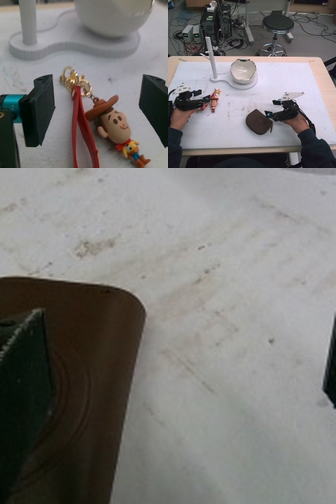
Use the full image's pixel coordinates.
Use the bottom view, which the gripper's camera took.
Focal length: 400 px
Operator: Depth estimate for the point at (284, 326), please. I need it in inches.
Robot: From where the picture was taken, the point at (284, 326) is about 6.5 inches away.
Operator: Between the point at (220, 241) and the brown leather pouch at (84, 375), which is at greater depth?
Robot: Between the point at (220, 241) and the brown leather pouch at (84, 375), the more distant from the lens is the point at (220, 241).
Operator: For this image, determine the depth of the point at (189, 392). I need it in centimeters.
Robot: The depth of the point at (189, 392) is 15.2 centimeters.
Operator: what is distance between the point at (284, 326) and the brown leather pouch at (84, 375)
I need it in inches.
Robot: Measured in 3D, the distance from the point at (284, 326) to the brown leather pouch at (84, 375) is 3.3 inches.
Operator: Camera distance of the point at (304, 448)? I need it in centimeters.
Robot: The range from the camera to the point at (304, 448) is 13.4 centimeters.
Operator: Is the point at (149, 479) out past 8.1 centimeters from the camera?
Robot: yes
